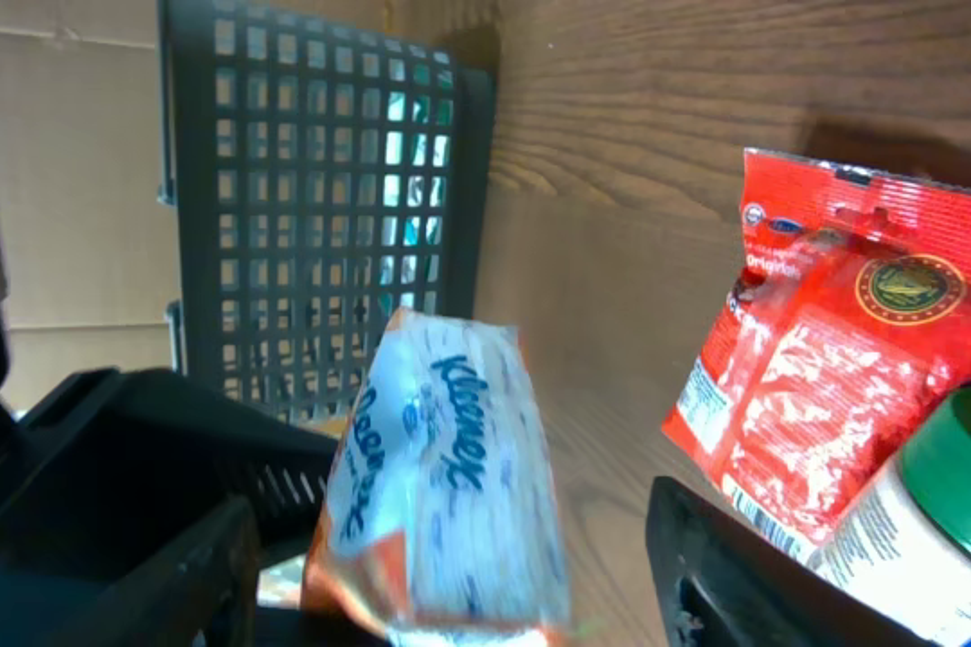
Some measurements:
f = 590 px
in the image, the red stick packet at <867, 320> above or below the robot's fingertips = above
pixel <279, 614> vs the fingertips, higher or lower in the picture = lower
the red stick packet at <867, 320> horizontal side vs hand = right
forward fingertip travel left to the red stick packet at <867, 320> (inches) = 4
